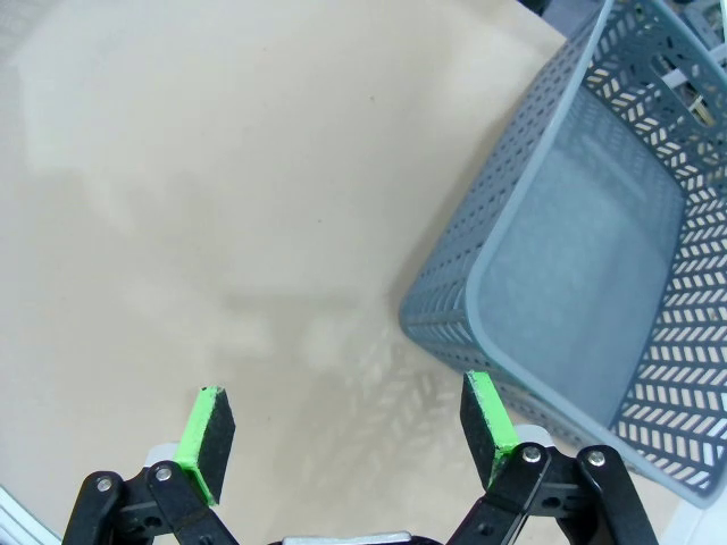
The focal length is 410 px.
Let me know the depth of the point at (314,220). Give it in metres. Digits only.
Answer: 0.252
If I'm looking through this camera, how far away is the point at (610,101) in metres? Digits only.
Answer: 0.305
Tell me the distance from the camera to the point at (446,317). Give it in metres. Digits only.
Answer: 0.155
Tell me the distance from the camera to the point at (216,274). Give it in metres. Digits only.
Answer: 0.237
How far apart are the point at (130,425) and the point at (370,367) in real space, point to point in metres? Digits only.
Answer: 0.156
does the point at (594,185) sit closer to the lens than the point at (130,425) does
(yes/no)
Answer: No.
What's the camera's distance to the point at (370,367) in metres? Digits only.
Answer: 0.248
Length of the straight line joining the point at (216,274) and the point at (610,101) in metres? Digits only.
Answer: 0.359
